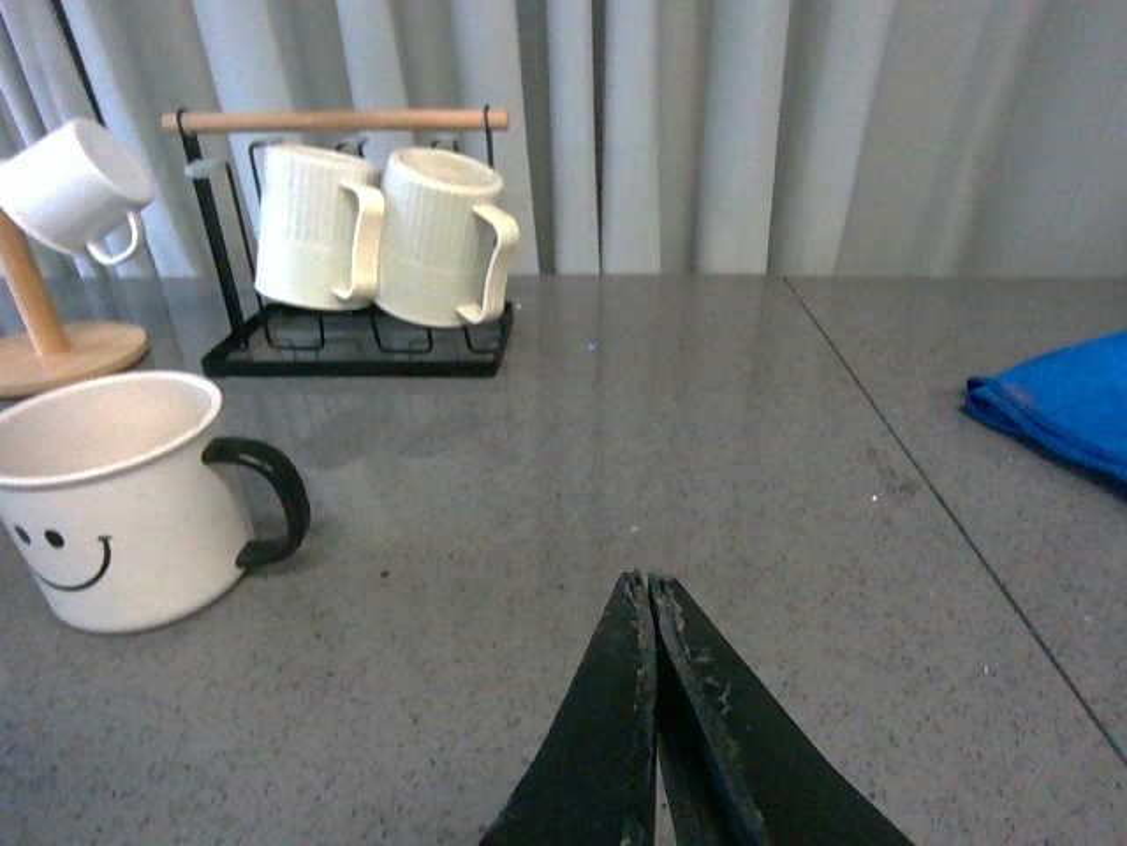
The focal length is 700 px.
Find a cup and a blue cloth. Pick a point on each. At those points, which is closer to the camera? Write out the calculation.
Cup: pixel (125, 497), depth ≈ 27.1 cm
Blue cloth: pixel (1057, 408), depth ≈ 43.3 cm
Depths: 27.1 < 43.3
Closer to the camera: cup
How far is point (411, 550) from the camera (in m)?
0.35
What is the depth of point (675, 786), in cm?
7.9
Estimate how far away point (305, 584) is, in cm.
33.3
